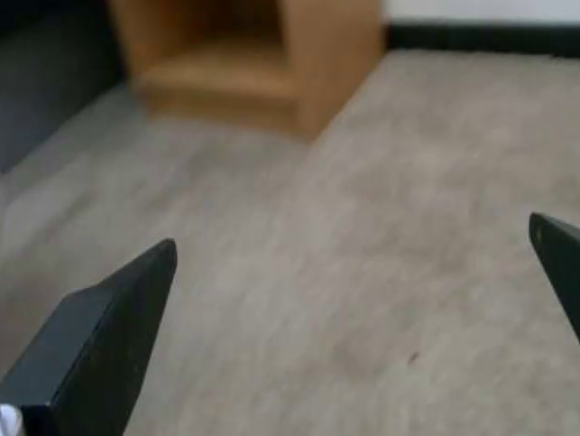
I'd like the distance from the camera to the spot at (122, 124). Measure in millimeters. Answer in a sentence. Measured from the camera, the spot at (122, 124) is 908 mm away.
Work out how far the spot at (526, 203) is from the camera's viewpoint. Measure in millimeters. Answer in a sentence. The distance between the lens and the spot at (526, 203) is 502 mm.
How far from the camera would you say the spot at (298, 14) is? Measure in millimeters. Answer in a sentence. The estimated depth of the spot at (298, 14) from the camera is 635 mm.
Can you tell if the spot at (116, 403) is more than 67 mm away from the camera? Yes.
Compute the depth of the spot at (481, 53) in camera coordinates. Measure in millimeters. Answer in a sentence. The spot at (481, 53) has a depth from the camera of 798 mm.
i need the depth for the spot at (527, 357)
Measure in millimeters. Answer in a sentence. The camera is separated from the spot at (527, 357) by 372 mm.
